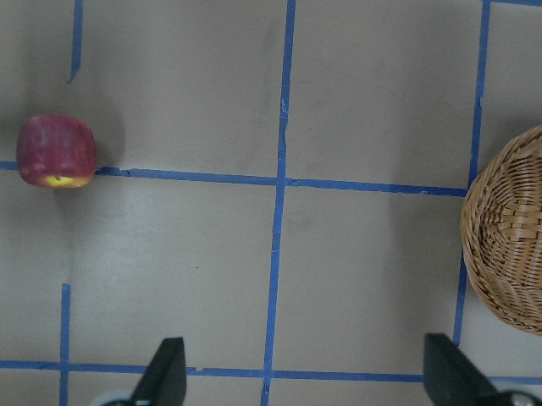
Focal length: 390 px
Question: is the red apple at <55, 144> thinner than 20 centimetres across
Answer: Yes.

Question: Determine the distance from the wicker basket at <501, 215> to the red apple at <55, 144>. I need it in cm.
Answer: 50.9 centimetres.

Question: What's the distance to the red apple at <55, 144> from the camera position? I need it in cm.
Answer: 39.8 centimetres.

